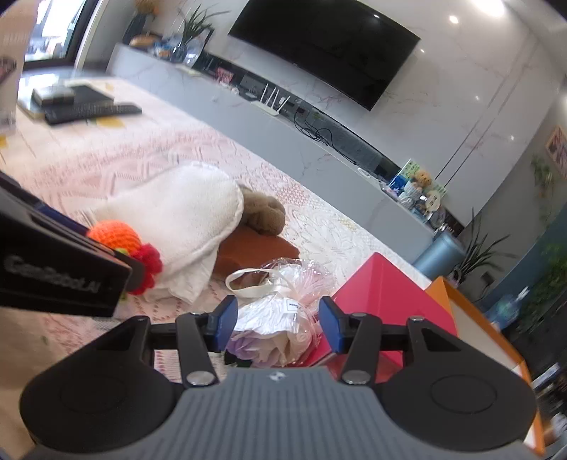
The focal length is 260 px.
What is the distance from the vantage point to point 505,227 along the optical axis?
158.1cm

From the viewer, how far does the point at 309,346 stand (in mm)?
184

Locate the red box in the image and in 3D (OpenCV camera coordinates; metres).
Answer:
[386,287], at (0.081, 0.036, 0.187)

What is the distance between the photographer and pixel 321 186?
170.7 cm

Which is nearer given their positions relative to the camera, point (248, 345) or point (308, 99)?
point (248, 345)

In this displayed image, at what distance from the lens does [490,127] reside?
1.343 m

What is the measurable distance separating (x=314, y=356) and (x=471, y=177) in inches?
80.11

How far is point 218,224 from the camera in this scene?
9.23 inches

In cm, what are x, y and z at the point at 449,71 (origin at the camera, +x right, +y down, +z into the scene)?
(118.2, -117.0, 128.1)

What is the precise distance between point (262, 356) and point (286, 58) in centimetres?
188.7

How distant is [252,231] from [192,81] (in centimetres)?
182.6

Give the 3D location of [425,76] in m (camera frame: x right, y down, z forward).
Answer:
(0.997, -1.116, 1.369)

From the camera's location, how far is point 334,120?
5.654 ft

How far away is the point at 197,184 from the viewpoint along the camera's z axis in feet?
0.851

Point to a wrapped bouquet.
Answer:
[280,318]

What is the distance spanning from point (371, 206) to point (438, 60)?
120.5 cm

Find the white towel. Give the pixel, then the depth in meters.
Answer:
[184, 219], 0.233 meters

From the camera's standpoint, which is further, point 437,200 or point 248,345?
point 437,200

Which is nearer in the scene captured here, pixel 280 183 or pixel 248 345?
pixel 248 345

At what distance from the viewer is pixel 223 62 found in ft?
5.665
